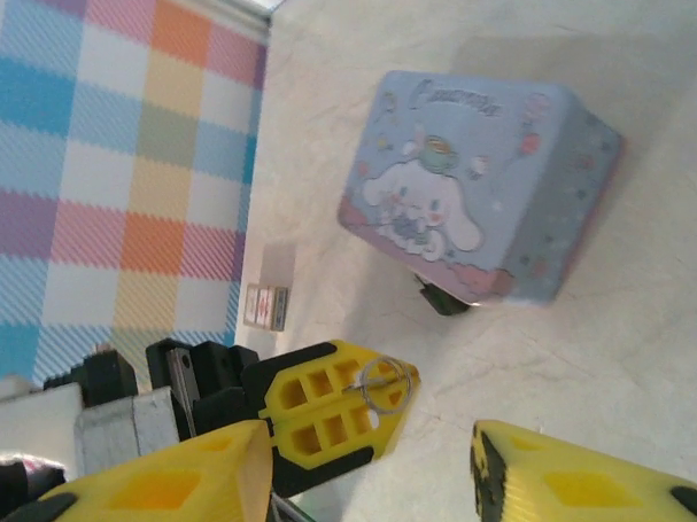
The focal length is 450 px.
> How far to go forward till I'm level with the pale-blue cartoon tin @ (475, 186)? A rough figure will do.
Around 0.20 m to go.
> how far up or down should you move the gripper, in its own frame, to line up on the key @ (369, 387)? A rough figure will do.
Move the gripper 0.05 m down.
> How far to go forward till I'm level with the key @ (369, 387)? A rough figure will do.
Around 0.07 m to go.
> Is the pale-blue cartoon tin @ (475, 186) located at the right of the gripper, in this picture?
Yes
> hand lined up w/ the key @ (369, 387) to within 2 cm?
No
